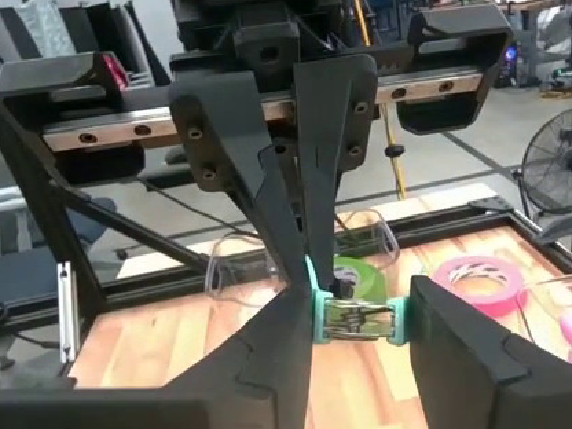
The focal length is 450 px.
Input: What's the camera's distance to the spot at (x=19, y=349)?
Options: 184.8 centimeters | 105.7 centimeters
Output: 184.8 centimeters
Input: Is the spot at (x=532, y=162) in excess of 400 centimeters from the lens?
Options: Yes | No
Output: No
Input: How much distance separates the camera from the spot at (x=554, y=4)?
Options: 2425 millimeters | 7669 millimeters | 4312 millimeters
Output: 4312 millimeters
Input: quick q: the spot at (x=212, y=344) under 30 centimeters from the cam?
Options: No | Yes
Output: No
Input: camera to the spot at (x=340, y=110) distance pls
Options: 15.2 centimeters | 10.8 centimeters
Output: 15.2 centimeters
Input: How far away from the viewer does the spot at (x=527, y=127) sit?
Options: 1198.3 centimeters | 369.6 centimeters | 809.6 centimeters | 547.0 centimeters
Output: 369.6 centimeters
